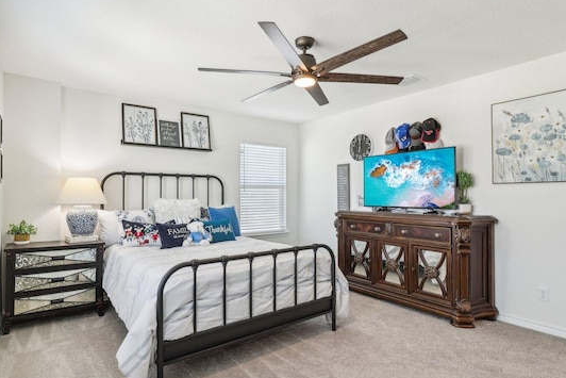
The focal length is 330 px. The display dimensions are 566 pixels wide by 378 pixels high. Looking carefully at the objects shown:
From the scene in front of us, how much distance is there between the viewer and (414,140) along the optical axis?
3.92 meters

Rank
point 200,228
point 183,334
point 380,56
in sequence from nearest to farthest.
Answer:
point 183,334, point 380,56, point 200,228

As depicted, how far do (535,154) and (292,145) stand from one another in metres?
3.39

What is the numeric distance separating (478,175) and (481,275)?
40.0 inches

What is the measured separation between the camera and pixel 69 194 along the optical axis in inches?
132

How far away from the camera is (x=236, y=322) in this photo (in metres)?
2.35

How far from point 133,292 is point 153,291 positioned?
47cm

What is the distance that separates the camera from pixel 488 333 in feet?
9.81

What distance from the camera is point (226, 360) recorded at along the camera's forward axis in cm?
240

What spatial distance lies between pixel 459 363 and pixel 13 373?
10.3ft

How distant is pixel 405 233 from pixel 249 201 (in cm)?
245

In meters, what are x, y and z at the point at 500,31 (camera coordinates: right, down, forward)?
(1.64, -1.19, 2.60)

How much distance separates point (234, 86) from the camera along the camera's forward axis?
3.72 meters

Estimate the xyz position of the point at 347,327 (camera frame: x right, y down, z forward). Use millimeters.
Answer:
(587, 1274, 3044)

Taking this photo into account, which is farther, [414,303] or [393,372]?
[414,303]

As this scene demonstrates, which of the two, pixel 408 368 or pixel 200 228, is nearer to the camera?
pixel 408 368

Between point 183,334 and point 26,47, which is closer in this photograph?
point 183,334

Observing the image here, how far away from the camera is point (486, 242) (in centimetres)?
338

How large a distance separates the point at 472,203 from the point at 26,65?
4698 mm

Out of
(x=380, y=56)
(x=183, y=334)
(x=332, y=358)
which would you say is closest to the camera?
(x=183, y=334)

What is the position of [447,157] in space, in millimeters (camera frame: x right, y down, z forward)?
(1704, -329, 3528)

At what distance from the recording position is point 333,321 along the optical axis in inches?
116

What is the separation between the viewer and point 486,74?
11.4ft
